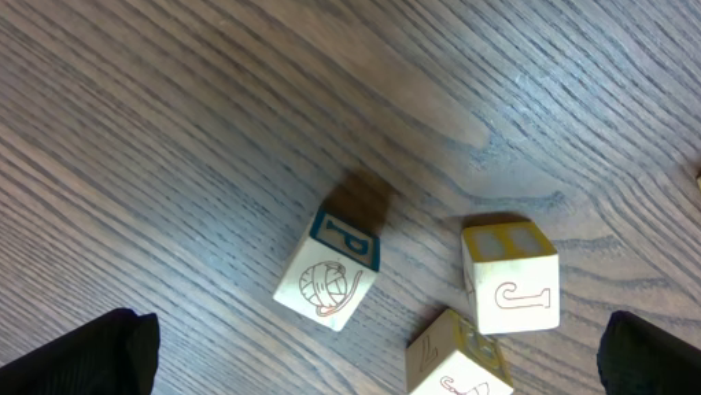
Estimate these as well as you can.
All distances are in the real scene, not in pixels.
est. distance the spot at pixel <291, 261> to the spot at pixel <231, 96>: 6.9 cm
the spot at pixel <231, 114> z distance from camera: 17.8 cm
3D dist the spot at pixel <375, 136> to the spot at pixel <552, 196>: 7.6 cm
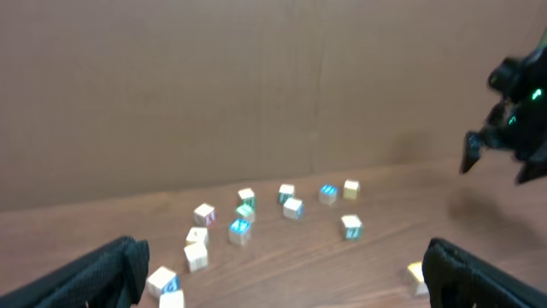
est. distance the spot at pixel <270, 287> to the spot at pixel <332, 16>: 56.1 cm
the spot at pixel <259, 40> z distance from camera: 59.6 cm
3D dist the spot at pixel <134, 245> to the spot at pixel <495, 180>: 92.0 cm
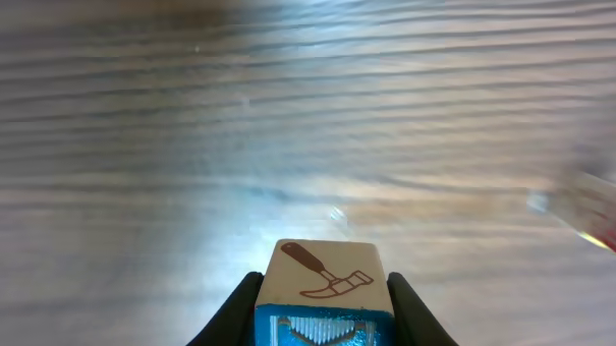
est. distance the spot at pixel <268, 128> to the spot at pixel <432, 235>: 11.9 cm
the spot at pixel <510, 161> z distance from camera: 18.0 cm
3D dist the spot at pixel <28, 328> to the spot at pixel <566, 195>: 31.3 cm
